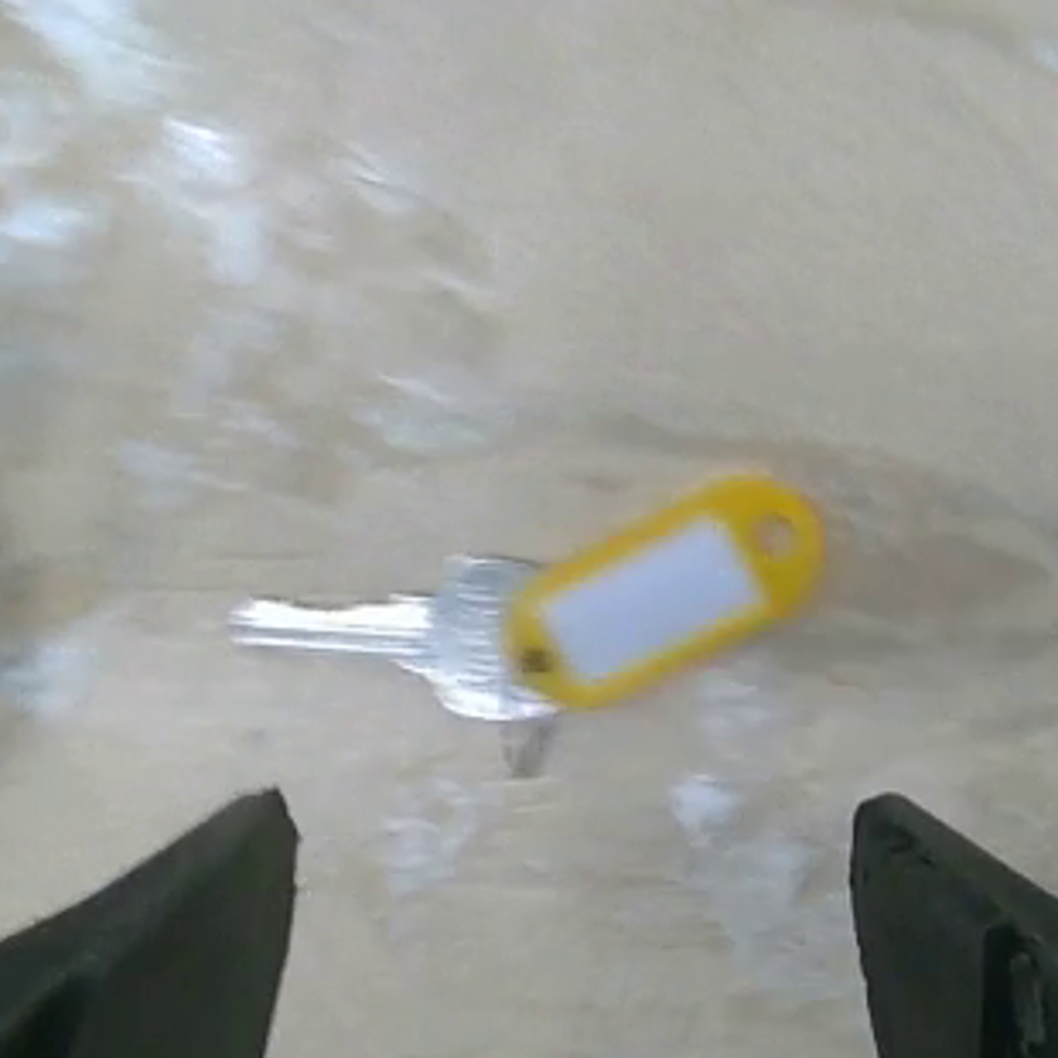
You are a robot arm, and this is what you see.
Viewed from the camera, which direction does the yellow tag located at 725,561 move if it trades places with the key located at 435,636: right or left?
left
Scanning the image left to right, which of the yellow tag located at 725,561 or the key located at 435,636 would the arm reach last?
the yellow tag
